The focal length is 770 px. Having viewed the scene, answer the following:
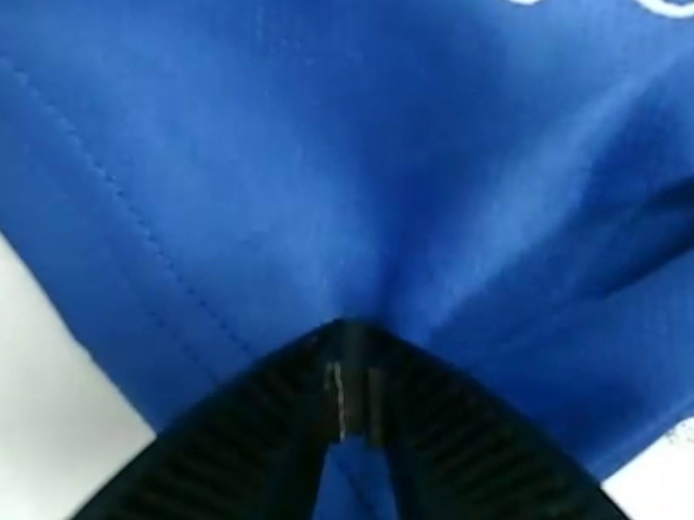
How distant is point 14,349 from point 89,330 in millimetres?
11

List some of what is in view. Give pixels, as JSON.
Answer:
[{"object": "blue shirt", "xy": [368, 79]}]

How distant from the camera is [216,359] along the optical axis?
132 millimetres

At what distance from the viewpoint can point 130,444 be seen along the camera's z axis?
0.441ft

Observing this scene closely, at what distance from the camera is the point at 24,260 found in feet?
0.421

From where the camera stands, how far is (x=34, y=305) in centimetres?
12.7

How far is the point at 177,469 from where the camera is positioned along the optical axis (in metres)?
0.092

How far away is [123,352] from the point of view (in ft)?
0.434

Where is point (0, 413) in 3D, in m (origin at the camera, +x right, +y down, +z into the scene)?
(-0.057, 0.025, 0.133)

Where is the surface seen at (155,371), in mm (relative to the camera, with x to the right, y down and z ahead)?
(-32, 19, 133)

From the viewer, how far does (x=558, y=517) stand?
0.274 ft

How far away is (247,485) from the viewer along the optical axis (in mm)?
90

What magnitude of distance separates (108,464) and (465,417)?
0.068 metres
